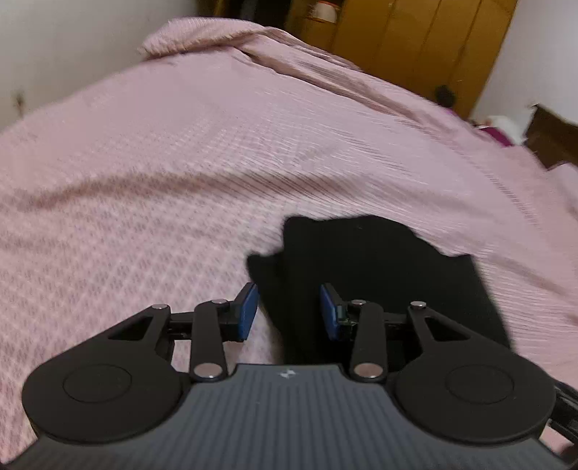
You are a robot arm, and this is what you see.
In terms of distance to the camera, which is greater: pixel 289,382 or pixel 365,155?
pixel 365,155
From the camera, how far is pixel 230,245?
around 0.229 m
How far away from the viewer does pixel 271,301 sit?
around 0.179 m
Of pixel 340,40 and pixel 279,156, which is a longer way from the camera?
pixel 340,40
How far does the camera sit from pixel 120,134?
around 0.288 m
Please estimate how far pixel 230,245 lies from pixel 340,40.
around 2.903 m
